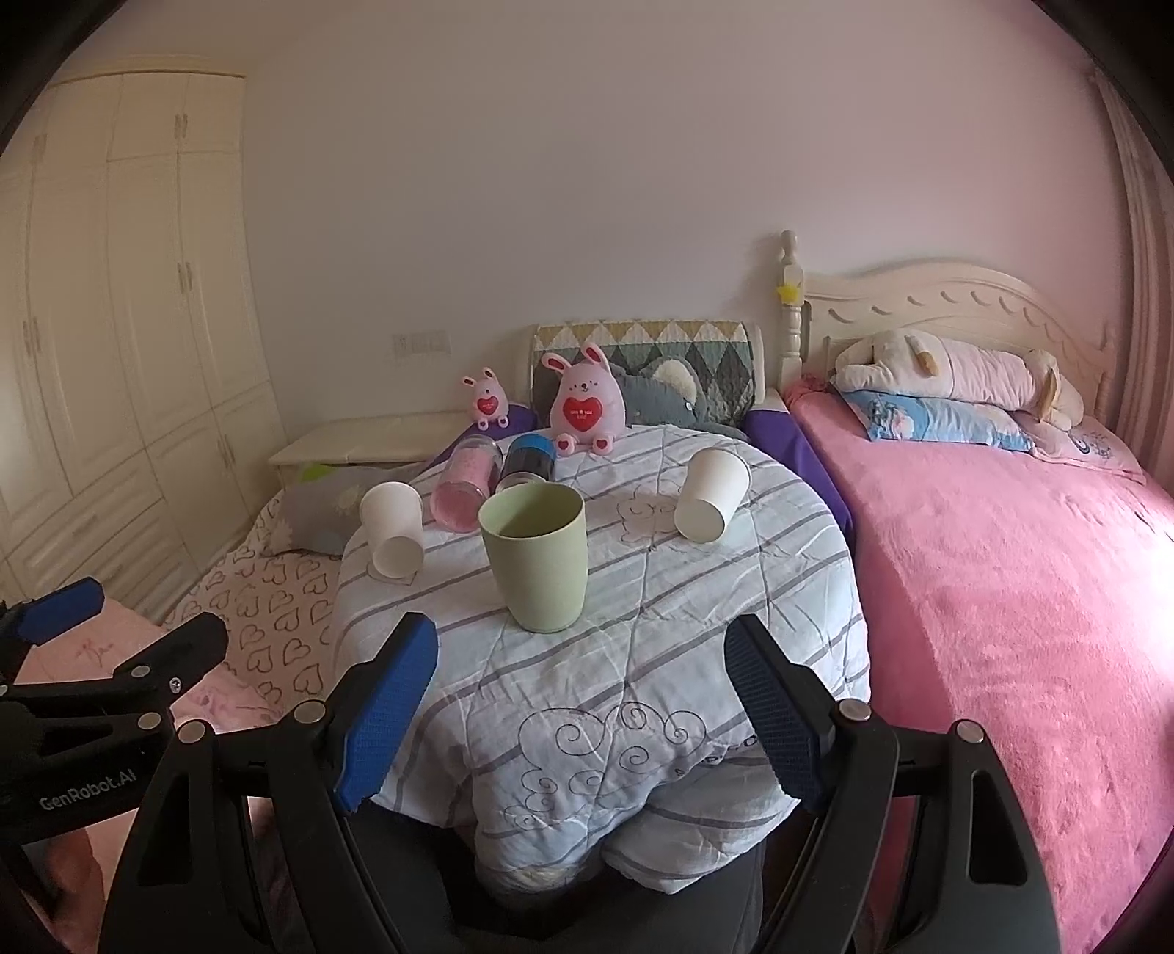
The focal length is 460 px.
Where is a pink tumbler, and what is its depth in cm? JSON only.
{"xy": [467, 485], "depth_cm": 47.5}
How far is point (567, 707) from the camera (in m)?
0.289
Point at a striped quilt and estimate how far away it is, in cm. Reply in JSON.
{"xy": [577, 750], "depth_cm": 27.4}
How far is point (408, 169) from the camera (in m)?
1.251
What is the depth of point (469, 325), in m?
1.527
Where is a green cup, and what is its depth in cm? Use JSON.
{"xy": [544, 538], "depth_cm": 30.1}
